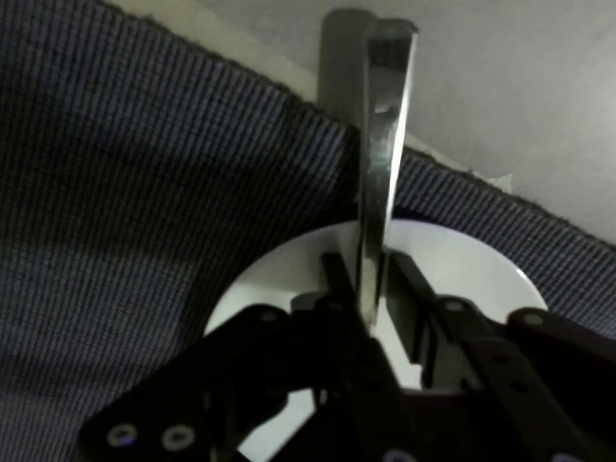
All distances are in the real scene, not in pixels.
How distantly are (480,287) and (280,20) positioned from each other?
11.4cm

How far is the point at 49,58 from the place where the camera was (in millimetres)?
148

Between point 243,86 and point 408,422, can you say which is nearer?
point 408,422

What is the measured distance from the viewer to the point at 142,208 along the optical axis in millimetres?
170

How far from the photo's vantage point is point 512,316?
0.126 meters

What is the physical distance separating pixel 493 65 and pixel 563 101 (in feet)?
0.088

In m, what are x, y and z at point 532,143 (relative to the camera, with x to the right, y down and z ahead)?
(0.076, -0.030, 0.163)

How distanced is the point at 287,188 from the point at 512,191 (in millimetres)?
80

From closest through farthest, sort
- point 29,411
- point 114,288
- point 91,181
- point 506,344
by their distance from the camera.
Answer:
point 506,344 < point 91,181 < point 114,288 < point 29,411

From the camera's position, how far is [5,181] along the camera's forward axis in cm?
16.7

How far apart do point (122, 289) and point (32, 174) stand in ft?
0.179

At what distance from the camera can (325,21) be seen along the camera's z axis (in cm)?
14.6

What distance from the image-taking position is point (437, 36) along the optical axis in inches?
5.84

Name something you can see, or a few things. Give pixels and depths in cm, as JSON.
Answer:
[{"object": "white plate", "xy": [468, 265], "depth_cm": 16.8}, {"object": "fork", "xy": [385, 137], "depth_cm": 14.4}]

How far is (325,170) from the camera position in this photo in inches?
6.43

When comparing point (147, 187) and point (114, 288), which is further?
point (114, 288)

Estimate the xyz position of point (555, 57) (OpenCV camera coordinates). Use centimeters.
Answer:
(7.7, -5.4, 15.1)

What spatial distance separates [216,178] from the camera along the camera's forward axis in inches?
6.54
